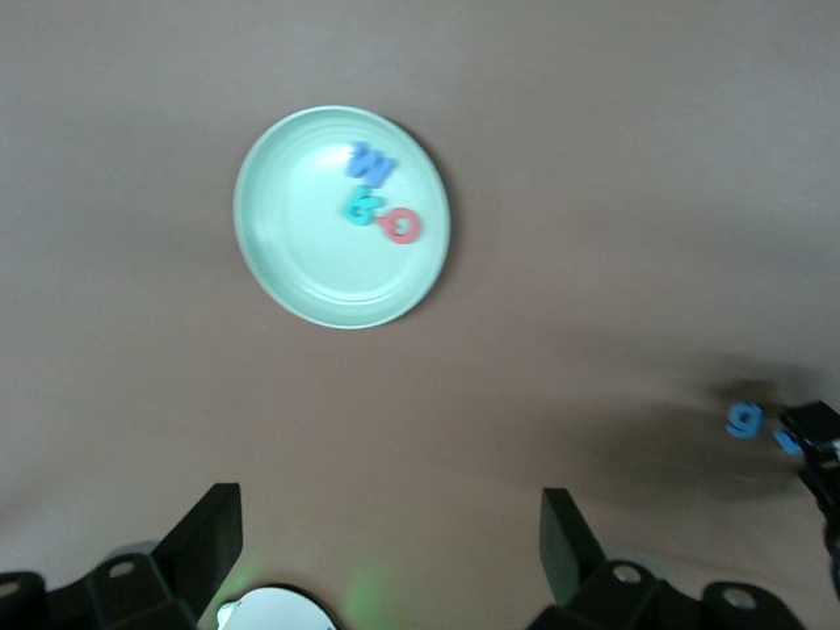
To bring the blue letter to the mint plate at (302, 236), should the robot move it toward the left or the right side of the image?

left

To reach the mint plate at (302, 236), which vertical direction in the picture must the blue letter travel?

up

